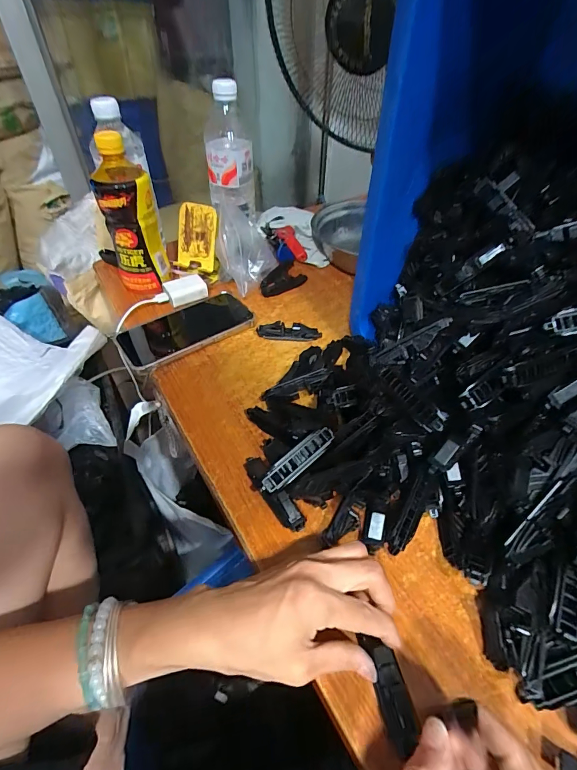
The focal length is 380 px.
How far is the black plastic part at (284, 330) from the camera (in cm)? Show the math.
Endpoints: (255, 329), (321, 334)
Real size ~ 8.4 cm
Size in the image = sqrt((321 - 255)**2 + (334 - 329)**2) = 66 px
Depth = focal length * real size / size in the image = 380 * 8.4 / 66 = 48.4 cm
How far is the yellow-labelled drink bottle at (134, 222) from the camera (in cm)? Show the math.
Endpoints: (103, 129), (158, 293)
Real size ~ 23.2 cm
Size in the image = sqrt((158 - 103)**2 + (293 - 129)**2) = 173 px
Depth = focal length * real size / size in the image = 380 * 23.2 / 173 = 51.0 cm
